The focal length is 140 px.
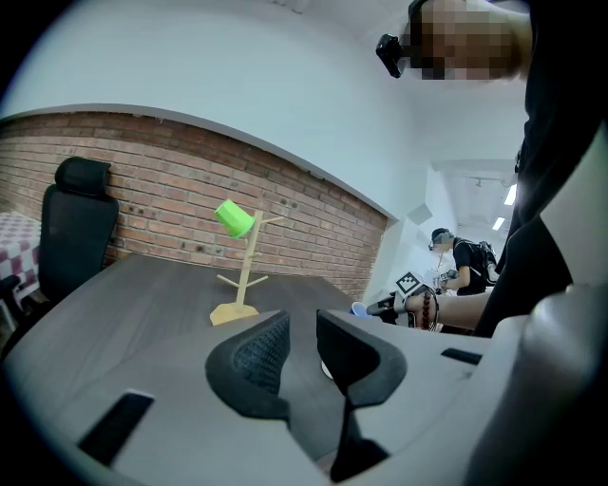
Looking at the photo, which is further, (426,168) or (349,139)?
(426,168)

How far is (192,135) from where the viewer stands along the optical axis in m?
0.52

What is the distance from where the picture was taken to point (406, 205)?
4.133 ft

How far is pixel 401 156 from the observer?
115.2cm

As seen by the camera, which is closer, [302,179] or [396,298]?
[396,298]

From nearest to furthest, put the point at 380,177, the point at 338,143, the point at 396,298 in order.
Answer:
the point at 396,298, the point at 338,143, the point at 380,177

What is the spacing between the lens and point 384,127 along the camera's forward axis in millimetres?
973

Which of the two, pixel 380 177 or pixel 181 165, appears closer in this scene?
pixel 181 165

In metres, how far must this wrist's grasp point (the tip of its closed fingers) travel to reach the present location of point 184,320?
0.43

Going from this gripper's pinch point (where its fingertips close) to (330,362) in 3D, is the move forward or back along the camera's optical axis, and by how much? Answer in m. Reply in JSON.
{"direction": "back", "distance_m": 0.024}

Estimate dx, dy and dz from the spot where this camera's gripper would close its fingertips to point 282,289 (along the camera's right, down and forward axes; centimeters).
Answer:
(-11.4, 20.3, 60.1)

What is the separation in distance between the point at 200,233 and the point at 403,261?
1786mm

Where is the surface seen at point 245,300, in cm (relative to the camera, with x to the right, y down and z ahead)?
(-22.6, 23.8, 52.0)

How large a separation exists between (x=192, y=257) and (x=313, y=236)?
752mm

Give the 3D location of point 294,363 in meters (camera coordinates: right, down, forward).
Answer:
(-0.024, 0.315, 0.302)

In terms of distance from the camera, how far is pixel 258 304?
1.718 feet

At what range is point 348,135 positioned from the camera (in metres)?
0.81

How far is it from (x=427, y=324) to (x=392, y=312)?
10.8 cm

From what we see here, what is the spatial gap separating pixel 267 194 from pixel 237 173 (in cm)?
19.6

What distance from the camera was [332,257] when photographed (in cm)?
112.5

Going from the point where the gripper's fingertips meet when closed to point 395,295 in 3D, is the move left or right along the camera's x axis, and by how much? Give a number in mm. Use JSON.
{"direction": "right", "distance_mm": 243}

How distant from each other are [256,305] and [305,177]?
0.77m

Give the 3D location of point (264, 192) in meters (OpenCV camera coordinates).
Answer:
(-0.218, -0.271, 0.776)

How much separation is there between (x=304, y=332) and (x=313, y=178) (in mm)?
863

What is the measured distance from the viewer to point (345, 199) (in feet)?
3.53

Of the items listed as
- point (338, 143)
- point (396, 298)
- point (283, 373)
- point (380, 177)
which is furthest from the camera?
point (380, 177)

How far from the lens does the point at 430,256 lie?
223.7 cm
